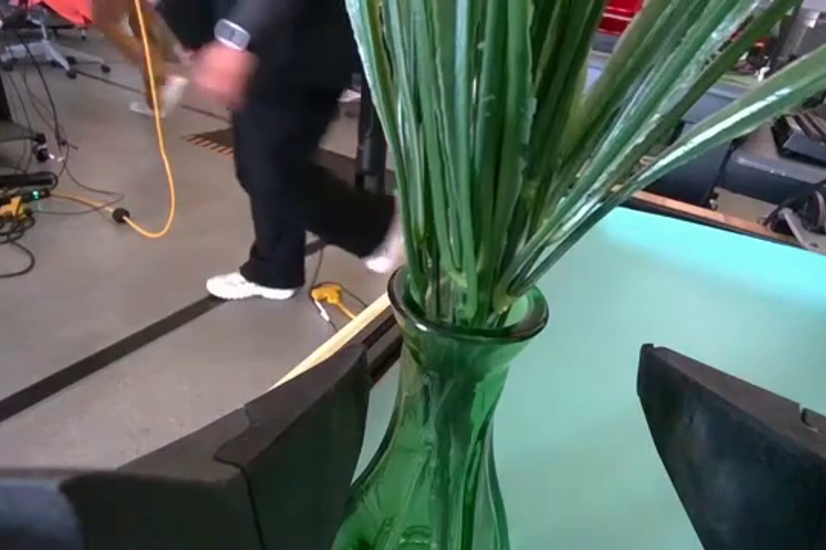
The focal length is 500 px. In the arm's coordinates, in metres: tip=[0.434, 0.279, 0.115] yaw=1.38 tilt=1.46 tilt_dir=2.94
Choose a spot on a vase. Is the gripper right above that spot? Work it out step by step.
Vase: at (426, 501)
Going straight down, the gripper lands at: (509, 365)
Gap right in the picture ≈ -0.013 m
Gap up in the picture ≈ -0.001 m
Picture right, in the arm's axes = (cos(yaw), sin(yaw)) = (cos(1.38), sin(1.38)) = (0.190, 0.982)
Picture up, in the arm's axes = (-sin(yaw), cos(yaw)) = (-0.982, 0.190)
Move = gap right × picture right + gap up × picture up = -0.013 × (0.190, 0.982) + (-0.001) × (-0.982, 0.190) = (-0.001, -0.013) m
Target = tip + move = (0.434, 0.279) + (-0.001, -0.013) = (0.433, 0.266) m
Distance to move = √((-0.001)² + (-0.013)²) = 0.013 m
Lined up (within 0.02 m)? 0.013 < 0.02, so yes
